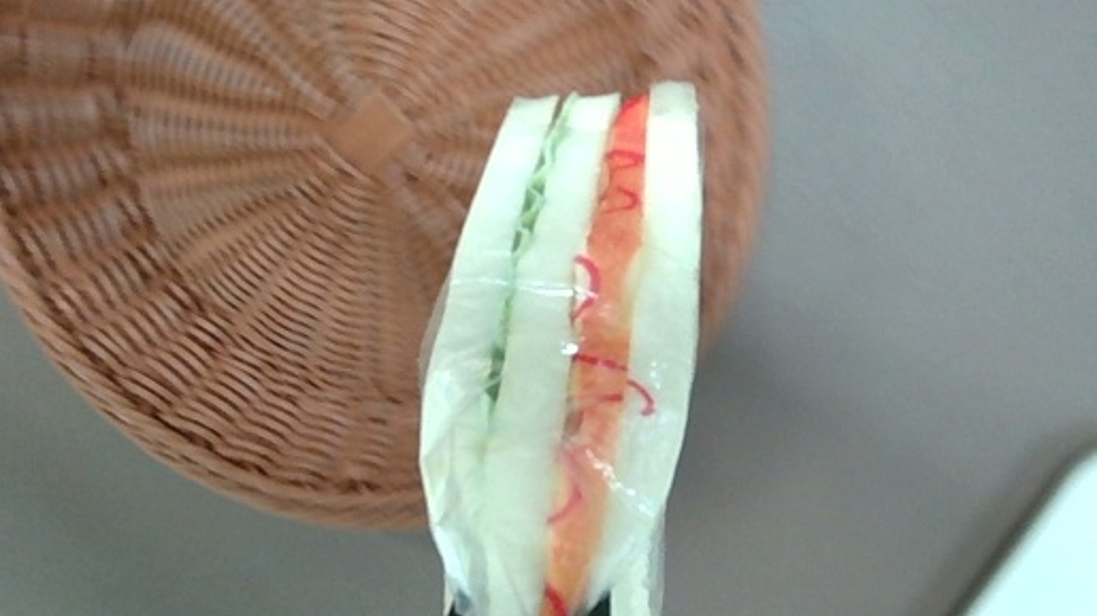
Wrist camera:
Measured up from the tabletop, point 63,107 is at 0.030m.
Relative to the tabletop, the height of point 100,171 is 0.021m.
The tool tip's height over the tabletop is 0.193m.
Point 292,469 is 0.047m above the tabletop.
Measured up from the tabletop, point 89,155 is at 0.024m.
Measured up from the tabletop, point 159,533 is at 0.000m.
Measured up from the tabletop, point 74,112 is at 0.027m.
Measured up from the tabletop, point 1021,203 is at 0.000m.
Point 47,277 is 0.048m above the tabletop.
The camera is 0.339m above the tabletop.
